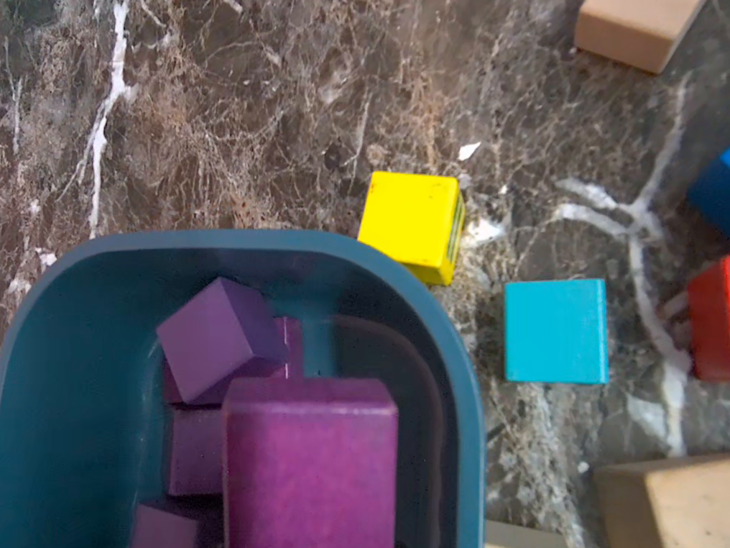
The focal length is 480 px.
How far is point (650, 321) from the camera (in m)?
0.153
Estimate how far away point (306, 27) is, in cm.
22.3
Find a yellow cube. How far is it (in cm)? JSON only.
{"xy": [415, 208], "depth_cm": 15.9}
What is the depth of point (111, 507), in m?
0.207
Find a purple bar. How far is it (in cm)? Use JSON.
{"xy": [310, 430], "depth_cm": 8.0}
